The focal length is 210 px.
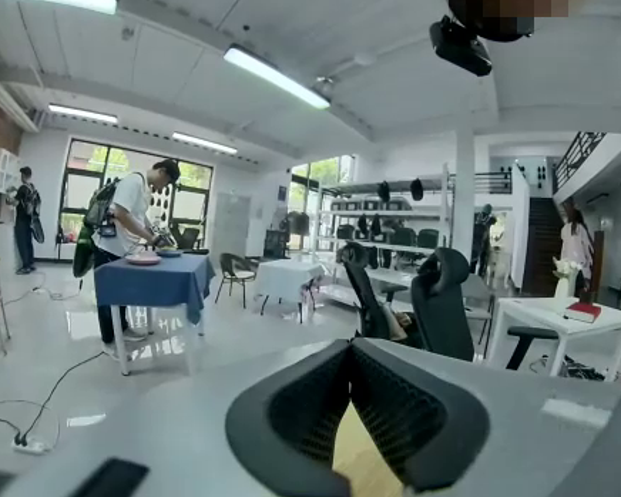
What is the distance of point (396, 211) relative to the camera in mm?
2462

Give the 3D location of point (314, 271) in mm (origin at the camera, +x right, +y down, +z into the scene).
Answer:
(40, 282, 2660)

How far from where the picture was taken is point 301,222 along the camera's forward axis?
229.47 inches

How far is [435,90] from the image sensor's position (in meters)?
1.81

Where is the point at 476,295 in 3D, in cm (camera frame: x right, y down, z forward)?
(174.1, 54.7, 186.5)

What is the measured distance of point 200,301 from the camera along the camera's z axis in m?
1.34

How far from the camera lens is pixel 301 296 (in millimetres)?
2469

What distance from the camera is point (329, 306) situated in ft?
10.79

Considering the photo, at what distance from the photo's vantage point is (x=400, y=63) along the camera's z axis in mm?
1563

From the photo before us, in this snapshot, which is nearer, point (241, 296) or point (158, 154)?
point (241, 296)

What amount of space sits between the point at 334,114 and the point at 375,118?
0.69 metres

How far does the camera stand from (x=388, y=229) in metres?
2.81

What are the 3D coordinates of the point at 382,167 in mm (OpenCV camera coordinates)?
(2397, -2779, 6702)

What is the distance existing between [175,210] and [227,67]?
12.563 feet

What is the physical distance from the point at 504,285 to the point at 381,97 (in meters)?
4.24

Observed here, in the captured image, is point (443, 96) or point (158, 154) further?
point (158, 154)

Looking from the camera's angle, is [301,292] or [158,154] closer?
[301,292]

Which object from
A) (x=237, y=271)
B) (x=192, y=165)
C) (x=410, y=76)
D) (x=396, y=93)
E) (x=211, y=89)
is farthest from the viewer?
(x=192, y=165)

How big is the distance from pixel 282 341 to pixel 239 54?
8.794ft

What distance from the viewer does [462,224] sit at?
7.351ft

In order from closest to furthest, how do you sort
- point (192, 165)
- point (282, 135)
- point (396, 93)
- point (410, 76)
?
point (410, 76) < point (396, 93) < point (282, 135) < point (192, 165)

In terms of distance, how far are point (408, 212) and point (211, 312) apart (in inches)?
108.43

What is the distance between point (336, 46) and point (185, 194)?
185.89 inches
